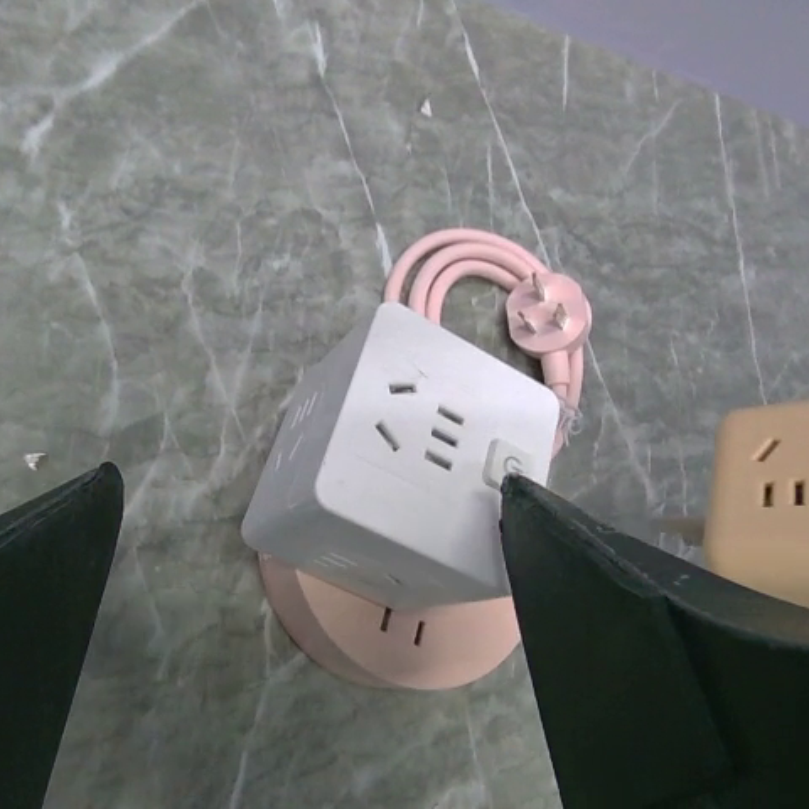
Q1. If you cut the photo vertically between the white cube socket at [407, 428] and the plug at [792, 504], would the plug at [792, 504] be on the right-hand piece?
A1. Yes

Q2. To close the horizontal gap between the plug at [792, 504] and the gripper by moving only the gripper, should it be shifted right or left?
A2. Right

